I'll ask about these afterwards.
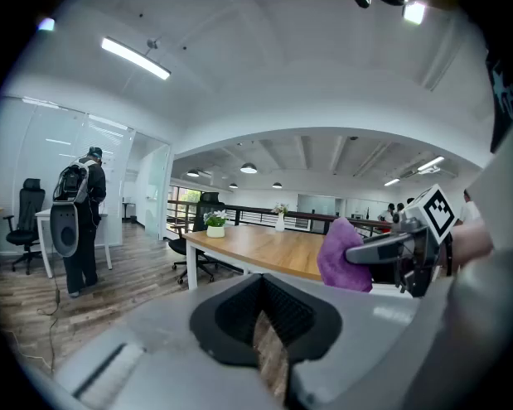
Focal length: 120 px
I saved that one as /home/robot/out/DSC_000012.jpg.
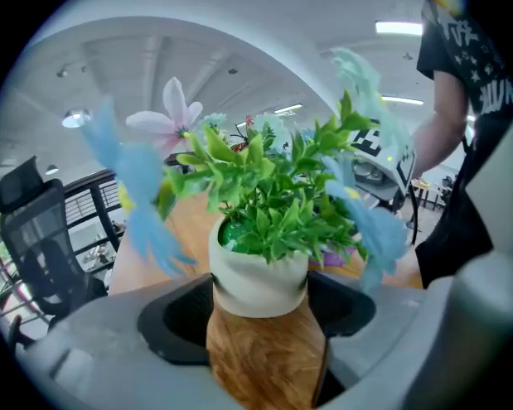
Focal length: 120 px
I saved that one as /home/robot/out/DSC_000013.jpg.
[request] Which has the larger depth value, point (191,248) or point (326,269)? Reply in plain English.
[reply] Of point (191,248) and point (326,269), the more remote from the camera is point (191,248).
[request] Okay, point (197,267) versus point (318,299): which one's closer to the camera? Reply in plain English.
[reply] Out of point (197,267) and point (318,299), closest to the camera is point (318,299).
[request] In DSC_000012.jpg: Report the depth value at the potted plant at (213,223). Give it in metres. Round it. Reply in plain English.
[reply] The potted plant at (213,223) is at a depth of 0.9 m.
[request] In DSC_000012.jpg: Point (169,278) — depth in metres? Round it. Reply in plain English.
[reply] The distance from the camera to point (169,278) is 1.3 m.
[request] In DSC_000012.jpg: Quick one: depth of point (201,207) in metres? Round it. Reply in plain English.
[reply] The z-distance from the camera to point (201,207) is 1.8 m.
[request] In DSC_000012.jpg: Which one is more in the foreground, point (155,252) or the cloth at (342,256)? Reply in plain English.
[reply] Looking at point (155,252) and the cloth at (342,256), what sits nearer the lens is the cloth at (342,256).
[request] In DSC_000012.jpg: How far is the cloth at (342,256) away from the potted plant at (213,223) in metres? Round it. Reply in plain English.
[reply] The estimated distance from the potted plant at (213,223) to the cloth at (342,256) is 0.8 m.
